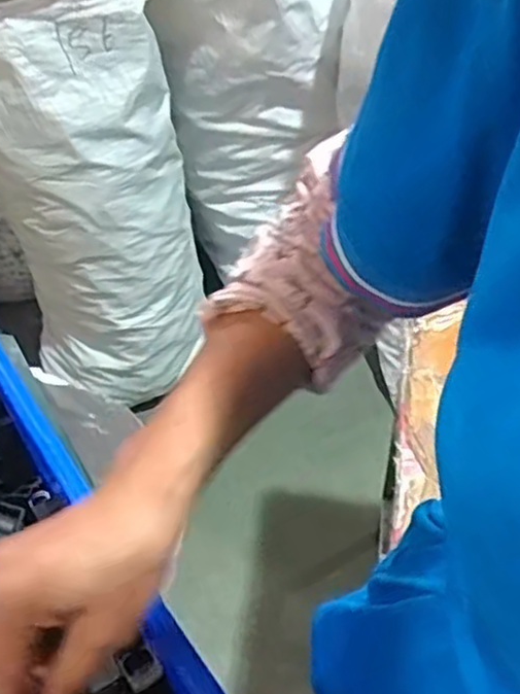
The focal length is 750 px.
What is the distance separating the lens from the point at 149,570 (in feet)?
1.075

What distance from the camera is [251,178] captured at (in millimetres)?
1614

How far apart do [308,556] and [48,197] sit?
0.805m

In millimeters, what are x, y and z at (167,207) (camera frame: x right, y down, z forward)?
(-171, -256, 1373)

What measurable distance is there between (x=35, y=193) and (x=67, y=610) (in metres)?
0.957

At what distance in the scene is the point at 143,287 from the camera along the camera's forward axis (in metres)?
1.411

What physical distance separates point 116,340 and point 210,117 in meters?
0.457

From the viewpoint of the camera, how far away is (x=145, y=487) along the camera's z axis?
1.102ft

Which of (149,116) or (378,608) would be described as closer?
(378,608)

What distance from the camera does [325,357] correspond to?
1.218 ft

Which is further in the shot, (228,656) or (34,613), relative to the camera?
(228,656)

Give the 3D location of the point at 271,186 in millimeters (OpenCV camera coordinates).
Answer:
(24, -349, 1642)

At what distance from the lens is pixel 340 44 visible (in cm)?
143.2

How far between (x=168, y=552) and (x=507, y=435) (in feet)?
0.547

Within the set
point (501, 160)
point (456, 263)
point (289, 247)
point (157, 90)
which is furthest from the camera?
point (157, 90)

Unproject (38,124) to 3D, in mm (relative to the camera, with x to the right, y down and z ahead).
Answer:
(-324, -326, 1087)

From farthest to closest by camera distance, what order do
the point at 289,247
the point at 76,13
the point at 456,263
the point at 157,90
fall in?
the point at 157,90, the point at 76,13, the point at 289,247, the point at 456,263

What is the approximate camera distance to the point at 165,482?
1.098 ft

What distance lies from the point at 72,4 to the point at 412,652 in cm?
95.8

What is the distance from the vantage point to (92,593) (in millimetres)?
316

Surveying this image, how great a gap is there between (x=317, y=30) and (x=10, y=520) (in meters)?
1.141

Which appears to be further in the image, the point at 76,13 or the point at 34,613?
the point at 76,13

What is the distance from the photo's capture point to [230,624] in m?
1.330
